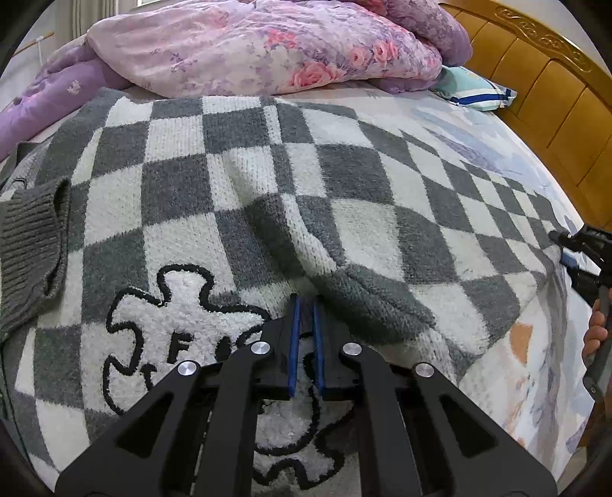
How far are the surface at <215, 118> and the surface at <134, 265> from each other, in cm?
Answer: 12.3
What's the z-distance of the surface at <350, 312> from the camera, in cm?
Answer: 10.8
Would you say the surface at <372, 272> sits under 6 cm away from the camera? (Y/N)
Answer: N
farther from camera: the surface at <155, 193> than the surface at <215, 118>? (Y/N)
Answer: N
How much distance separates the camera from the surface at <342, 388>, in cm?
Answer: 6.6
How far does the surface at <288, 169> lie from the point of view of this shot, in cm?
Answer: 14.2
